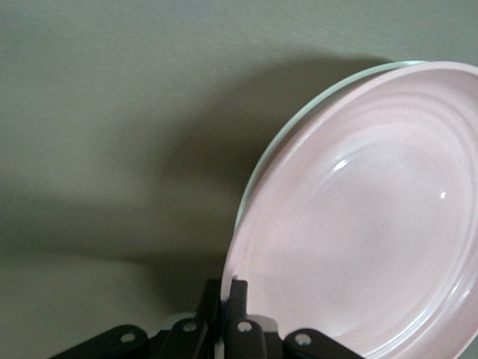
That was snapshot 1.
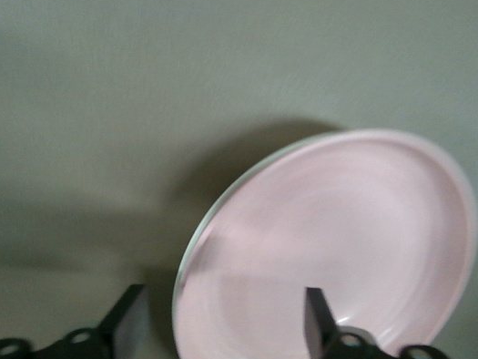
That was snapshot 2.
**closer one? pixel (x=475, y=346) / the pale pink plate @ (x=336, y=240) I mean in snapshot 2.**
pale pink plate @ (x=336, y=240)

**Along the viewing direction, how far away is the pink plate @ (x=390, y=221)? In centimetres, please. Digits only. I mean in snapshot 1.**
19.7

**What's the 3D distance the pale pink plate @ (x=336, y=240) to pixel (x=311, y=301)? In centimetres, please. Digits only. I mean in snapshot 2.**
8.6

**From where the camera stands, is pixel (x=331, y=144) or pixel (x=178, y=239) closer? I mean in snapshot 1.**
pixel (x=331, y=144)

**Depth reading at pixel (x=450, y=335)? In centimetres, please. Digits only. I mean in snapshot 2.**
29.2

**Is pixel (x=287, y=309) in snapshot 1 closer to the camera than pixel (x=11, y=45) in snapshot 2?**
no

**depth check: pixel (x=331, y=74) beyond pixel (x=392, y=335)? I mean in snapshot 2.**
no

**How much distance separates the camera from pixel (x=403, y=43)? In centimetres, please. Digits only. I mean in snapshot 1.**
20.2

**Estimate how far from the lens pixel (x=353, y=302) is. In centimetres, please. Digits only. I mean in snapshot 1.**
20.6

